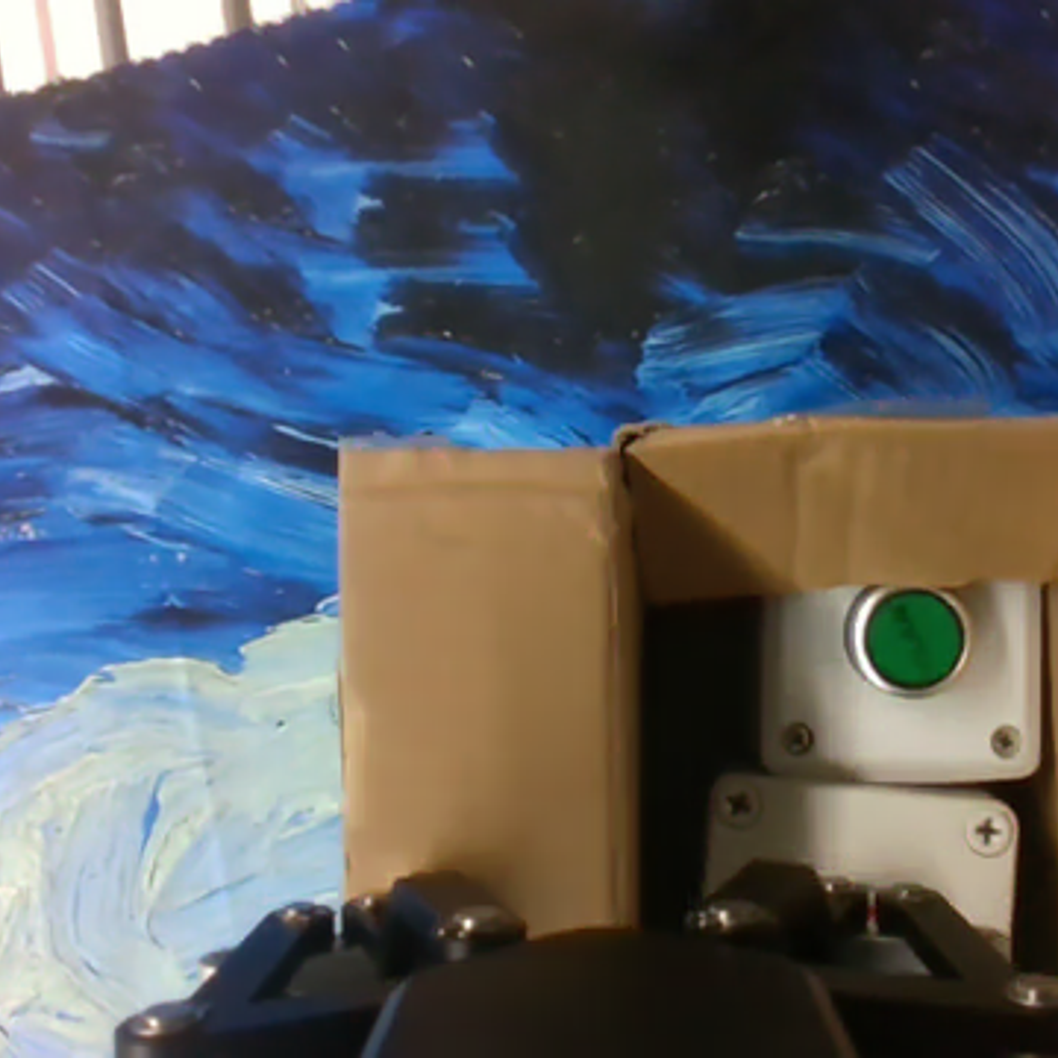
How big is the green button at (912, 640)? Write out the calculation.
Physical size ≈ 2.5 cm
Opposite edges: (862, 640), (965, 640)
Size in pixels = 965 - 862 = 103 px
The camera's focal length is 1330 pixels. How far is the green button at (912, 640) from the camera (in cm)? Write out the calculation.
Distance = focal length × physical size / size in pixels = 1330 × 2.5 / 103 = 32.3 cm
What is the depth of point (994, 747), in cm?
32.9
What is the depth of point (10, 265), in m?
0.410
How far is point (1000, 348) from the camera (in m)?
0.409
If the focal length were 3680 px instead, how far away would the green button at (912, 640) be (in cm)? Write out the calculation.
Distance = focal length × physical size / size in pixels = 3680 × 2.5 / 103 = 89.3 cm
